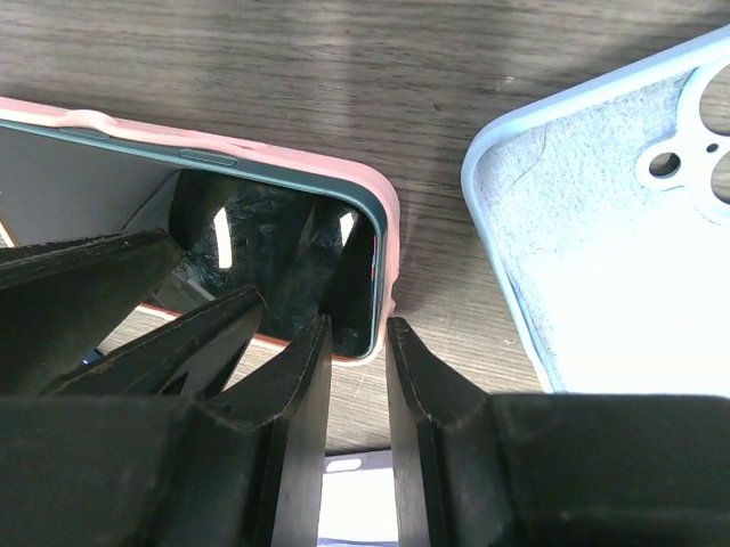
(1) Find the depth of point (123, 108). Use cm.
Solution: 14 cm
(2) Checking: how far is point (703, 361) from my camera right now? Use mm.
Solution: 128 mm
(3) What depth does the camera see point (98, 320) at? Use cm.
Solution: 13 cm
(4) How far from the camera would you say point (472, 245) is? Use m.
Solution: 0.13 m
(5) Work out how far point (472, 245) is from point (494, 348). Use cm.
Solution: 4 cm
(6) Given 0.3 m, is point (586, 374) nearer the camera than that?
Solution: yep
